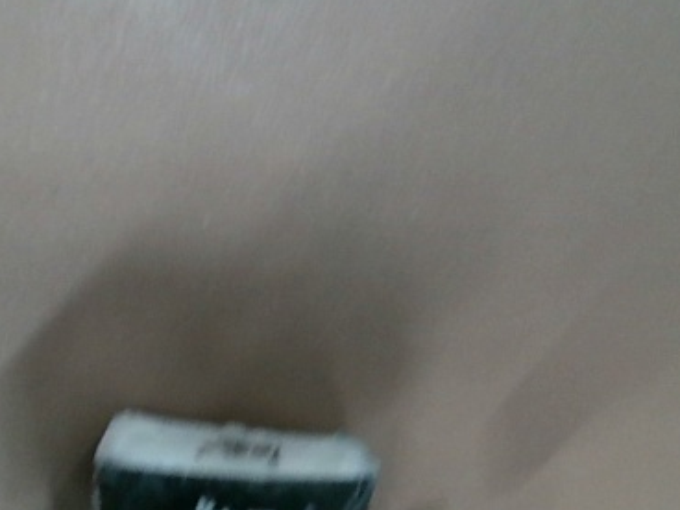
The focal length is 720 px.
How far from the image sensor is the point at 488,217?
0.153m

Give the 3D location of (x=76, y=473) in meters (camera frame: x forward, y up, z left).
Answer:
(0.147, -0.047, 0.056)

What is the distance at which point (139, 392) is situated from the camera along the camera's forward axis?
0.146m

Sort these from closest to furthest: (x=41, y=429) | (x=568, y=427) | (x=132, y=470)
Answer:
1. (x=132, y=470)
2. (x=41, y=429)
3. (x=568, y=427)

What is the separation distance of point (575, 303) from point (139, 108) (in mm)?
101

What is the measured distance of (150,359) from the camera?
146 millimetres

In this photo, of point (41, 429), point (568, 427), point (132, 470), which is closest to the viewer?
point (132, 470)

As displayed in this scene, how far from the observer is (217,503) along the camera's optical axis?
0.414 feet

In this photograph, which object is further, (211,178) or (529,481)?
(529,481)

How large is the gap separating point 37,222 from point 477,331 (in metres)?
0.094

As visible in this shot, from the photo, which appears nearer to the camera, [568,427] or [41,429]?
[41,429]

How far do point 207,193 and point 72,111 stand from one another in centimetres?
3.0

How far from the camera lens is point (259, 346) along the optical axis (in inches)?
5.88

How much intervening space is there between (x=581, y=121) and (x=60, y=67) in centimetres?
10.5

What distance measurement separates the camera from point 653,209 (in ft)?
0.524

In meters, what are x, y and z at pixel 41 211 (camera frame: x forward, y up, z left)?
(0.136, 0.008, 0.058)

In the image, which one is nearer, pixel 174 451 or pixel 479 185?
pixel 174 451

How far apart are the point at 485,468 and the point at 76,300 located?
9.8cm

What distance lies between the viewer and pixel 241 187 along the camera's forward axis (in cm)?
14.2

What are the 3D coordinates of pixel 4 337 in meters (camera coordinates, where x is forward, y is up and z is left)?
(0.139, -0.016, 0.067)

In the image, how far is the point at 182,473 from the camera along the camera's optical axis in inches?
4.88

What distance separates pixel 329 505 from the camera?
0.427 ft
